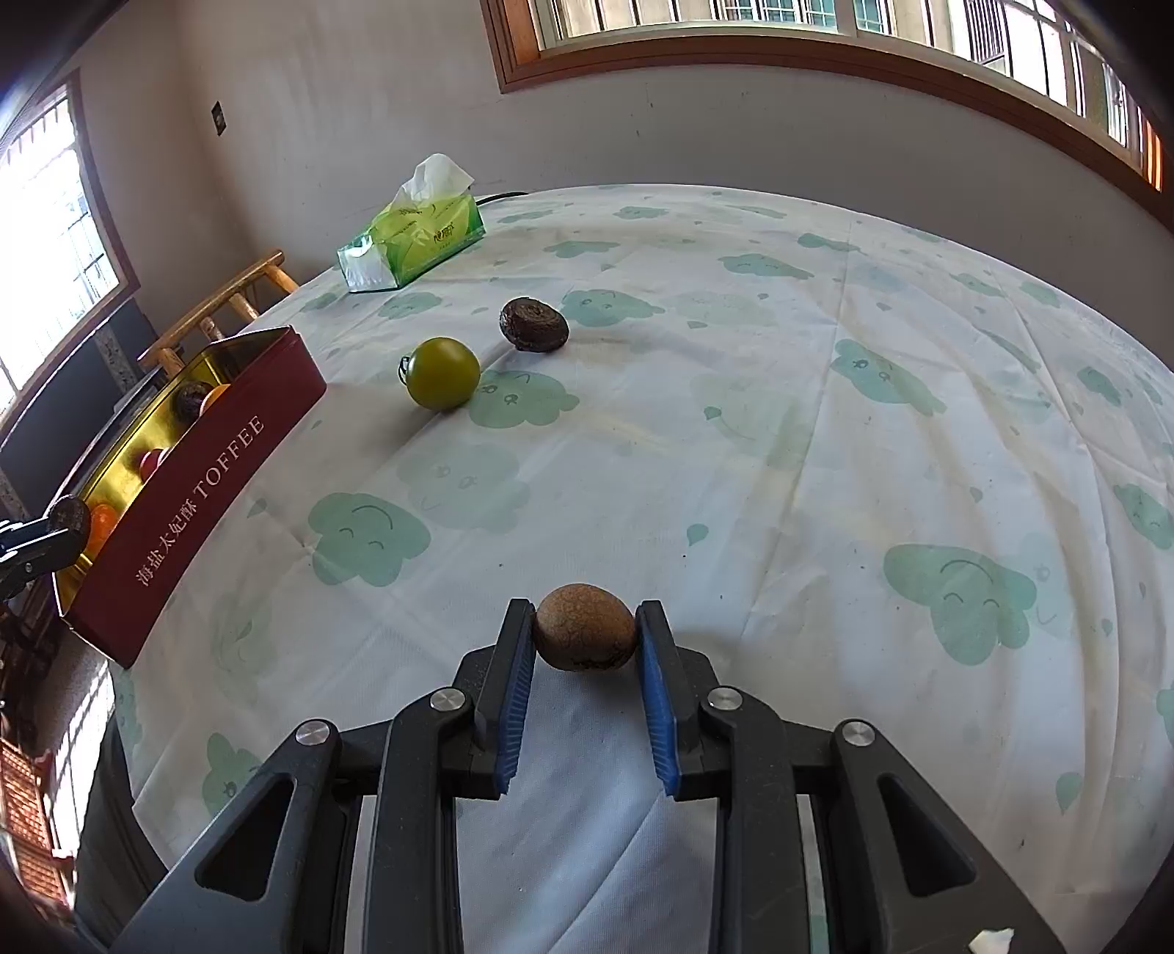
<question>Moving straight at a fixed speed, which of the small brown fruit @ [585, 627] or the green tomato @ [442, 372] would take the camera fewer seconds to touch?
[A] the green tomato [B] the small brown fruit</question>
<answer>B</answer>
<question>If paint floods the photo upward from the bottom, does the small brown fruit @ [585, 627] stay clear of it longer than the green tomato @ [442, 372]?
[A] yes [B] no</question>
<answer>B</answer>
<question>Cropping in from just one edge, from which edge, bottom or top, would the small brown fruit @ [585, 627] survive longer than the green tomato @ [442, 372]?
[A] bottom [B] top</question>
<answer>B</answer>
<question>If a sonar at the camera pinged, whose echo would come back first, the green tomato @ [442, 372] or the small brown fruit @ [585, 627]?
[A] the small brown fruit [B] the green tomato</question>
<answer>A</answer>
